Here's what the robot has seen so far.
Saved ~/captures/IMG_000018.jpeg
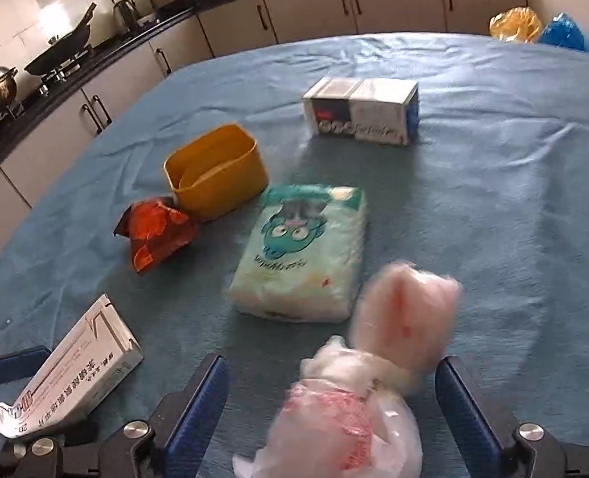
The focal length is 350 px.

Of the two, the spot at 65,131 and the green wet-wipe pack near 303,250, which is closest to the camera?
The green wet-wipe pack near 303,250 is closer.

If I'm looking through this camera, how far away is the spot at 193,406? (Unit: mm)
Its depth is about 84 mm.

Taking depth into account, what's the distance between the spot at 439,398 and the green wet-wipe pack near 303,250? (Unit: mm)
Around 88 mm, point to point.

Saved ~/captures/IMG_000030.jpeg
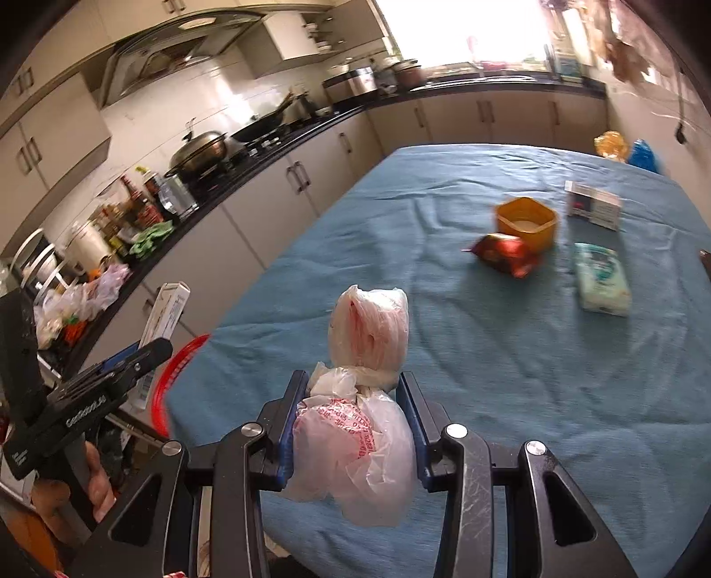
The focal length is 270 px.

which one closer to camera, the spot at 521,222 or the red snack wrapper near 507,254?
The red snack wrapper near 507,254 sits closer.

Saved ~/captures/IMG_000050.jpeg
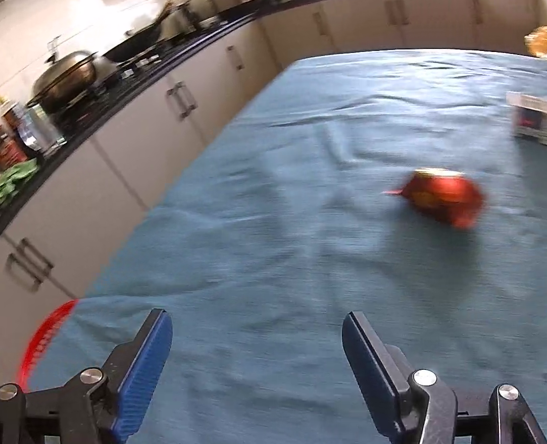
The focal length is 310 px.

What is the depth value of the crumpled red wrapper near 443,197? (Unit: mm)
About 185 mm from the camera.

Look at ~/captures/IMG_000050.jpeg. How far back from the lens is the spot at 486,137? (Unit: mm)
About 246 mm.

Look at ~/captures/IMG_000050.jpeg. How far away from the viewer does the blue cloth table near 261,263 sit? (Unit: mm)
About 237 mm.

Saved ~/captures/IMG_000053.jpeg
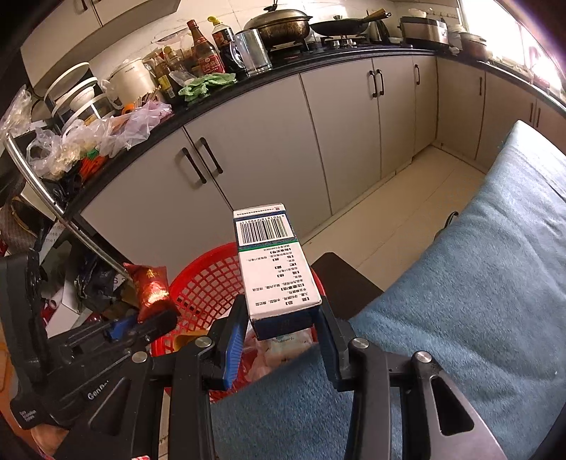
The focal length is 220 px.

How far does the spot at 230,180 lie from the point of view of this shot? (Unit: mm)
The camera is 648 mm from the spot at 230,180.

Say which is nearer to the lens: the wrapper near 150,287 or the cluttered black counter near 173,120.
Closer: the wrapper

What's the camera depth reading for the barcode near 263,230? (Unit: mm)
That's 129 mm.

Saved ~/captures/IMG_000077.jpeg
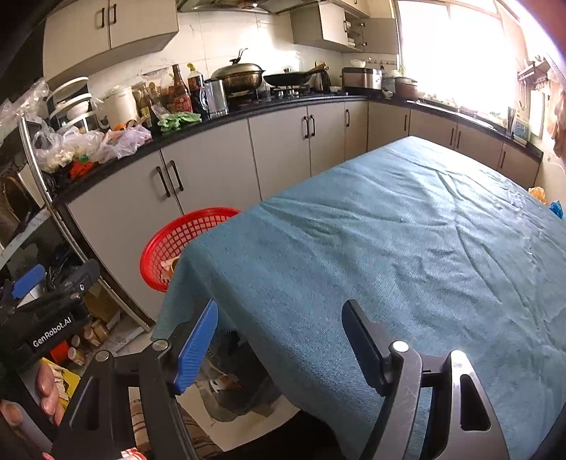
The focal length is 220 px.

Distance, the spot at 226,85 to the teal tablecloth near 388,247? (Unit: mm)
Around 1131 mm.

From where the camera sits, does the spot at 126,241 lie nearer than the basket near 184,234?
No

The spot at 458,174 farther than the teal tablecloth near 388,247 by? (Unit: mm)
Depth difference is 131 mm.

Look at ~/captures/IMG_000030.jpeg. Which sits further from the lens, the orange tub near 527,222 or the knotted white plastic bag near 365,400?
I think the orange tub.

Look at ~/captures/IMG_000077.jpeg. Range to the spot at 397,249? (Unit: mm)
That's 194 mm.

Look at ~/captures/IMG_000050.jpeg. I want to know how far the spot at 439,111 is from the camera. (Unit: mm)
Roughly 300 mm from the viewpoint.

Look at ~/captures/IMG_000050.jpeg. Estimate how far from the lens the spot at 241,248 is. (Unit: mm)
About 255 mm from the camera.

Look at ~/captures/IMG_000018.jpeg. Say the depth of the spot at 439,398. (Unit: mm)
I'd estimate 98 mm.

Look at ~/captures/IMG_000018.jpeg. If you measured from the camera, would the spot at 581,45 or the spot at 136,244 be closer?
That's the spot at 136,244.

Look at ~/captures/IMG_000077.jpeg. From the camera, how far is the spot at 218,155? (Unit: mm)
Close to 794 mm.

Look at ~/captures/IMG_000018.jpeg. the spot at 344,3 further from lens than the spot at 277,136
Yes

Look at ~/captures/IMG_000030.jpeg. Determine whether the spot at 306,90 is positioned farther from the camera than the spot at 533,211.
Yes

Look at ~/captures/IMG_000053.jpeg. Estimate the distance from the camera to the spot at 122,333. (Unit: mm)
About 146 mm from the camera.

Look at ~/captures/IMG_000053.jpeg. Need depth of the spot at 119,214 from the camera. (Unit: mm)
500 mm.

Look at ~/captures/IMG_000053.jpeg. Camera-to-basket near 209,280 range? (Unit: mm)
Depth: 286 mm.

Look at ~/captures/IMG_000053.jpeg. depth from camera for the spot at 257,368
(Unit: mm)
Depth: 213 mm.

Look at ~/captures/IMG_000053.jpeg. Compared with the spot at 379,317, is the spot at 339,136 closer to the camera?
No

